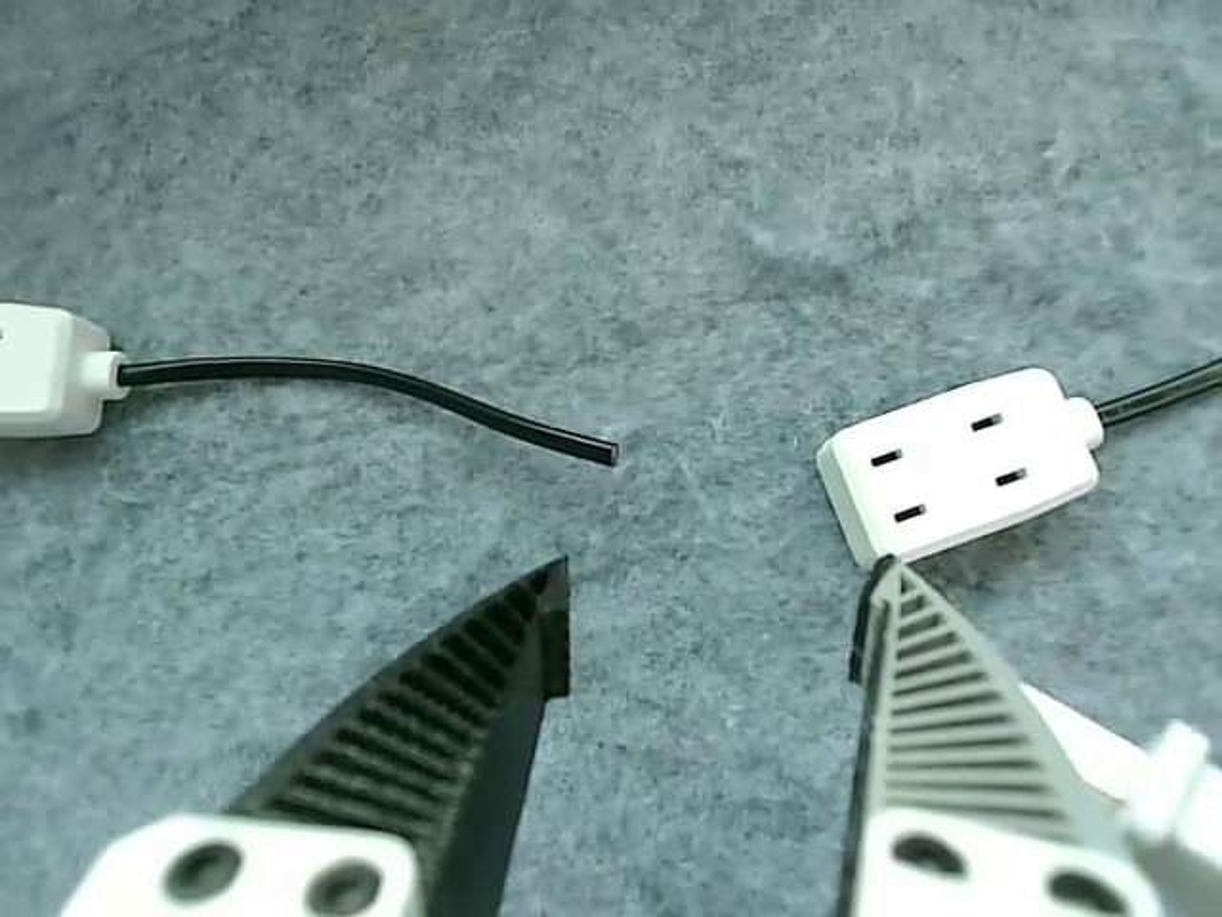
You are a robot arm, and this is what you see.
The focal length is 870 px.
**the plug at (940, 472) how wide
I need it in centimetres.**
2.8

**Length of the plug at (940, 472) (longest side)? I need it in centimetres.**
5.4

